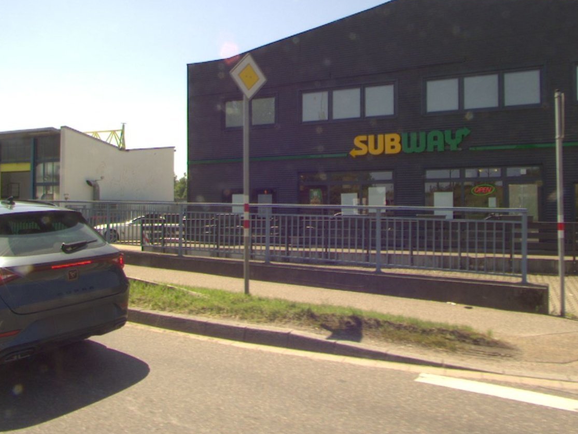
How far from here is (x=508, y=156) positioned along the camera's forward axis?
52.3 ft

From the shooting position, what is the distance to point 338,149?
18.1m

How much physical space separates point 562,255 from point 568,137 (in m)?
4.36

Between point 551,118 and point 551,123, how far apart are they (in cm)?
15

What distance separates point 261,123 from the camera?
19548 mm

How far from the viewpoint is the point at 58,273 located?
400 cm

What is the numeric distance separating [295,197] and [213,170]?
369 centimetres

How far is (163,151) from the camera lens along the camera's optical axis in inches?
1484

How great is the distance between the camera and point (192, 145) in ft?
67.6

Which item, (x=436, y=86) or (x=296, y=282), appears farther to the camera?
(x=436, y=86)

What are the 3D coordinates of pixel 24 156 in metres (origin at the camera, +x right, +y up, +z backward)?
(-16.16, 3.56, -30.59)

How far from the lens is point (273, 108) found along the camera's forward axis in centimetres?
1910

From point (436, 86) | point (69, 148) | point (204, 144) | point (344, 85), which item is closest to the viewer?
point (436, 86)

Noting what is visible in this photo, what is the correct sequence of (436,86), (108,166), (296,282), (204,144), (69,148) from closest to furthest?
(296,282) → (436,86) → (204,144) → (69,148) → (108,166)

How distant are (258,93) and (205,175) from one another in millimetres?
14265

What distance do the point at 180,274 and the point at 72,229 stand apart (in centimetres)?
542

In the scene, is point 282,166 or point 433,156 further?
point 282,166

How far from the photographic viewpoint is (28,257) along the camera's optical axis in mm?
3887

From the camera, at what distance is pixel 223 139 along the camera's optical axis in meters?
20.0

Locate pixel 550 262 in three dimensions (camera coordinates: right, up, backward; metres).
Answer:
(6.48, -1.07, -12.85)

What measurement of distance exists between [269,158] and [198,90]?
4310 mm

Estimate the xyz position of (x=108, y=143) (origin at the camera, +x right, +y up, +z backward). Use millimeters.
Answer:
(-11584, 4558, -32250)

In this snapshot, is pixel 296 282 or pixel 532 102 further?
pixel 532 102
